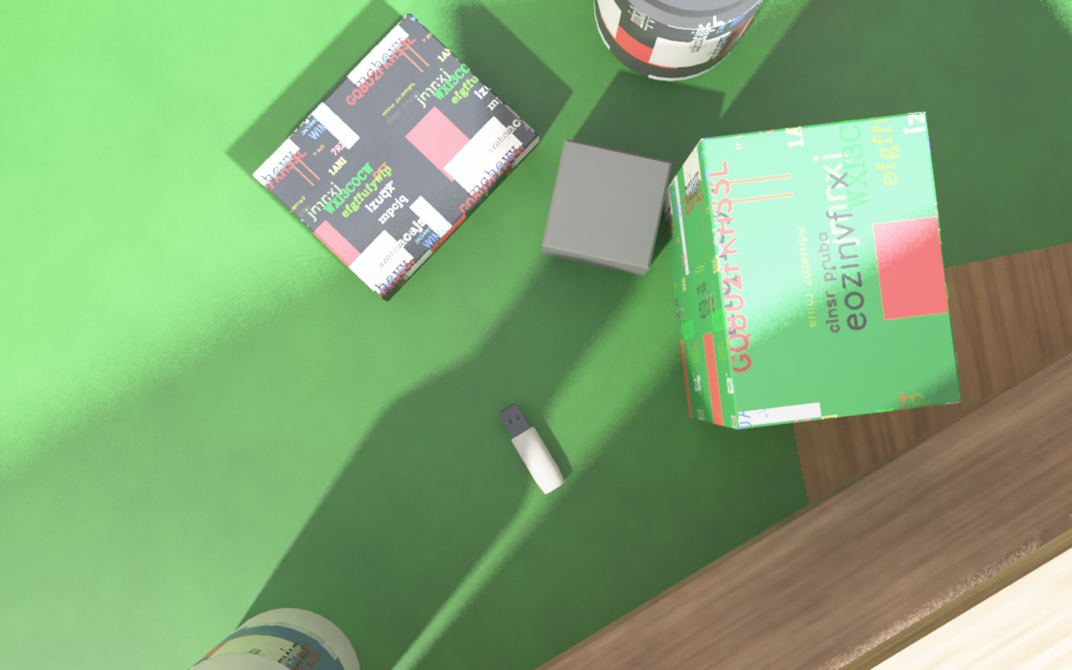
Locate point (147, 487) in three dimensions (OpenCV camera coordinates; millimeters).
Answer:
(-160, 63, 696)

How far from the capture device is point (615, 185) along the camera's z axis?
65.7 cm

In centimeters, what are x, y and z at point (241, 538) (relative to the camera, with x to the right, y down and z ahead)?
(-12.1, 8.4, 69.6)

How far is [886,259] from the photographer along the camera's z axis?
1.742 ft

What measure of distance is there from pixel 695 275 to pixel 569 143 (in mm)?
88

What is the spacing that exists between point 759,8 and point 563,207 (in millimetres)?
127

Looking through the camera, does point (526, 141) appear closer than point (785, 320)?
No

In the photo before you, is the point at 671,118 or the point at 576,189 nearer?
the point at 576,189

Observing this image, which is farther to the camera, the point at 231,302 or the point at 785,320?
the point at 231,302

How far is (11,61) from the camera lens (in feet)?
2.300

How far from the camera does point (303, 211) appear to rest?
67.1cm

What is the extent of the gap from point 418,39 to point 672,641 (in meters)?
0.262

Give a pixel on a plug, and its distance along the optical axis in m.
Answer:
[532, 450], 0.687 m

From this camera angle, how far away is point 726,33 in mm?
616

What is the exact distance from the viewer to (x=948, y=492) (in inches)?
26.71

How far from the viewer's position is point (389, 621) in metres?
0.695

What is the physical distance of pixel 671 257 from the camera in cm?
69.1

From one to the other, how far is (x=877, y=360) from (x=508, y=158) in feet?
0.657
